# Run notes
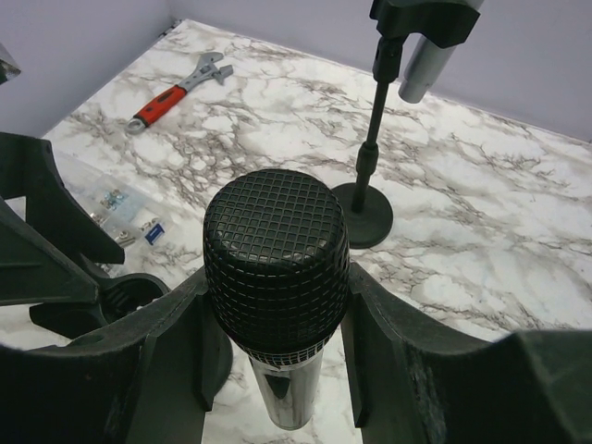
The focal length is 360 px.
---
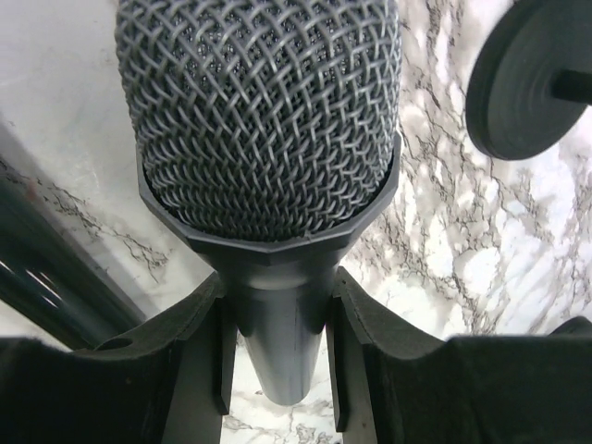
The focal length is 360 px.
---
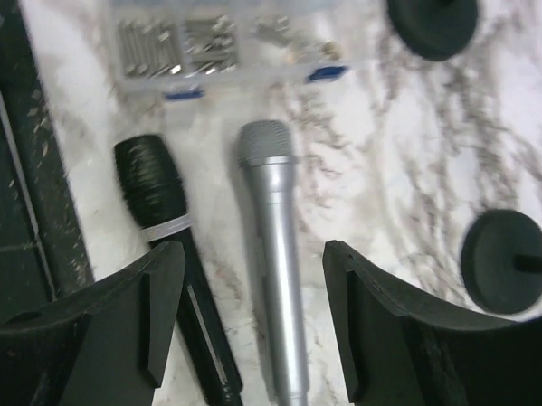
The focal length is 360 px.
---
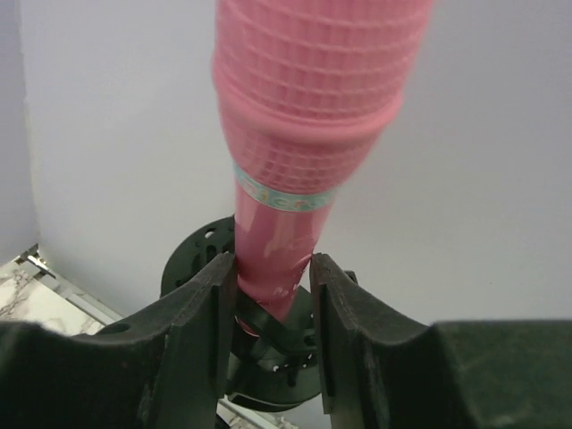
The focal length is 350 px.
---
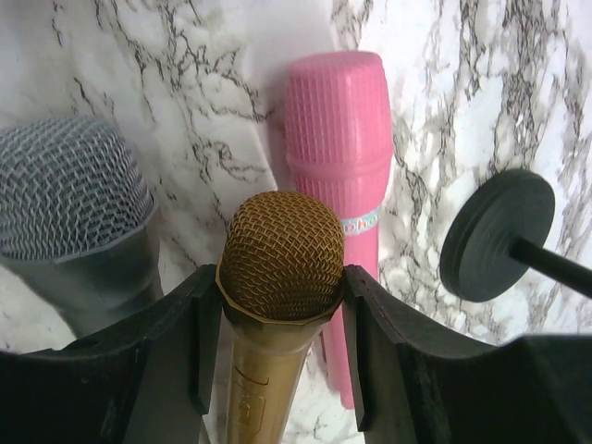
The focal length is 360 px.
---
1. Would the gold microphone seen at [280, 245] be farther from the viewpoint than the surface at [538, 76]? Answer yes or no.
no
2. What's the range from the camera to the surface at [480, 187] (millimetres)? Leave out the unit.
251
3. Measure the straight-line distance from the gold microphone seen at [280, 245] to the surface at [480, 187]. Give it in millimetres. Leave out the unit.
190
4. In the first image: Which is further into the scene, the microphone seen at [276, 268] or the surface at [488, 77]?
surface at [488, 77]
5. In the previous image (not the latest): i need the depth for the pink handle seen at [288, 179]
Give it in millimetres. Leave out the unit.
97
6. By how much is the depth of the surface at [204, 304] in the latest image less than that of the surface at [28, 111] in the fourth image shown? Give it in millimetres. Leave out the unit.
198
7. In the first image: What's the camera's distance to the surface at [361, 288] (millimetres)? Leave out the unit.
112
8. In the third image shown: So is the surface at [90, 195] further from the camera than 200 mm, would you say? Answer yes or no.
yes
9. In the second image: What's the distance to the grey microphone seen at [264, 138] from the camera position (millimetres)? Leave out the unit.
65
